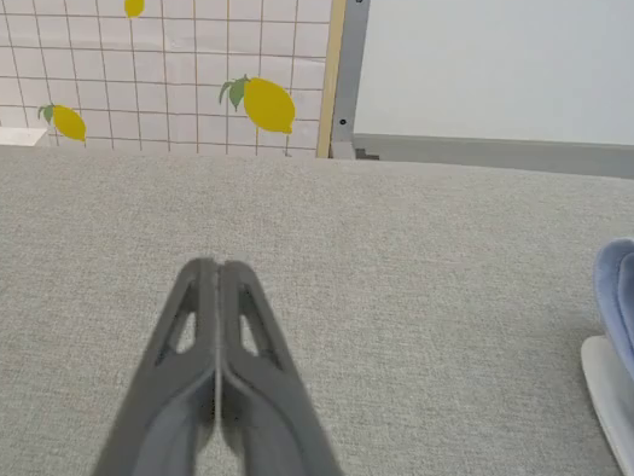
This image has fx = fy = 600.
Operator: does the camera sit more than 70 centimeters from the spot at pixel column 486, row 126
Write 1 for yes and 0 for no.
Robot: 1
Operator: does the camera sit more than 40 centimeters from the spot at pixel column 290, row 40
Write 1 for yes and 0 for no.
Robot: 1
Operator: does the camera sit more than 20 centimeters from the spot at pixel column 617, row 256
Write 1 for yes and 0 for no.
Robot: 1
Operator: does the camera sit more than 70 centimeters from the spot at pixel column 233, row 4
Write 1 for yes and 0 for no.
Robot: 1
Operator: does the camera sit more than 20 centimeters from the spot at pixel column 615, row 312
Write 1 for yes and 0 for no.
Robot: 1
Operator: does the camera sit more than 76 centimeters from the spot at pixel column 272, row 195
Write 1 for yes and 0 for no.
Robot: 0
